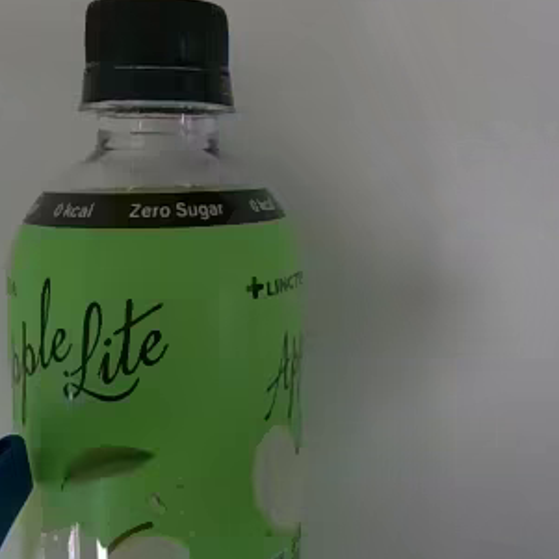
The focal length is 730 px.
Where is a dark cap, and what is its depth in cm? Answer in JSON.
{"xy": [123, 47], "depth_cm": 14.3}
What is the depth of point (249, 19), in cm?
18.7
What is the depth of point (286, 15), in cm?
18.7
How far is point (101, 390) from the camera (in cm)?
13.4
